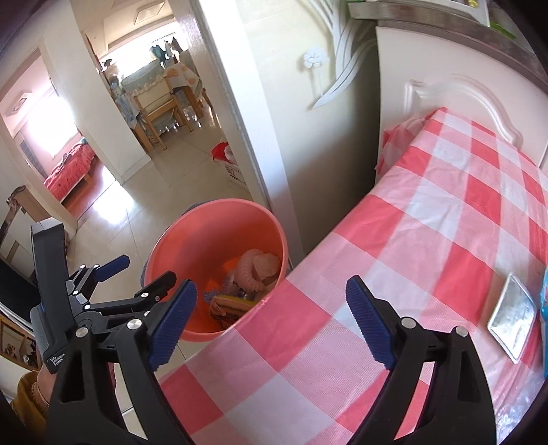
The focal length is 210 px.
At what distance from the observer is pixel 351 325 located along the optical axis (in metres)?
0.125

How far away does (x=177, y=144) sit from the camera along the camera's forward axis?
182.4 centimetres

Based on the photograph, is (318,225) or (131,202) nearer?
(318,225)

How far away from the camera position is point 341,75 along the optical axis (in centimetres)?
35.9

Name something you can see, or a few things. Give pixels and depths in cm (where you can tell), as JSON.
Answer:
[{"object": "silver foil packet", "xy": [511, 316]}, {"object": "red-and-white checked tablecloth", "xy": [427, 240], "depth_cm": 14.0}, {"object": "bucket", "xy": [206, 236], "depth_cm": 36.4}]

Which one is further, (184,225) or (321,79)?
(321,79)

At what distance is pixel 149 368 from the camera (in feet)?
0.163

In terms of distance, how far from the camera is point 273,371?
0.389ft

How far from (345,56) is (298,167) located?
29.3cm

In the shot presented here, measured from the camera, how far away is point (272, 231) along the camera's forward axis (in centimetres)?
30.5

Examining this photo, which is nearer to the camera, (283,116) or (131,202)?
(283,116)

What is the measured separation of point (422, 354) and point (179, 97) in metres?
2.445

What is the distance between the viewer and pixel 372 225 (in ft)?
0.540

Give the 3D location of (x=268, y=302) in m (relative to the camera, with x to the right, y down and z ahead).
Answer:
(-0.002, 0.060, 0.151)

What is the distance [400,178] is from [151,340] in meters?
0.236

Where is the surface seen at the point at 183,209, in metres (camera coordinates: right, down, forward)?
(-0.528, -0.085, 1.179)

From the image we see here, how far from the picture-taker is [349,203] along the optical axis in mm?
730

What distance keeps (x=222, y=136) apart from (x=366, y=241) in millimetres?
1723
